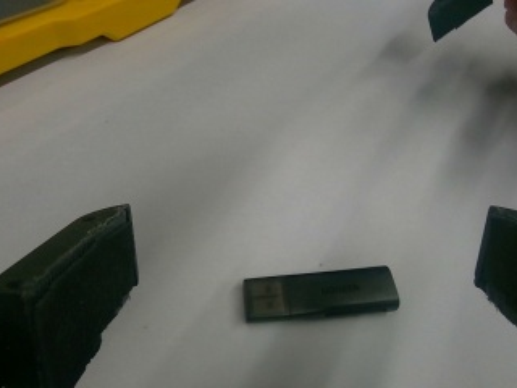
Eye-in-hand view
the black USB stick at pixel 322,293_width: 17 mm
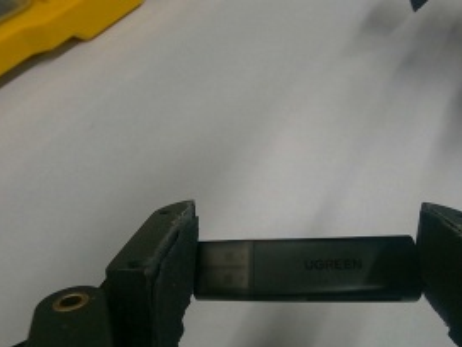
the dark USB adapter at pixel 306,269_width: 15 mm
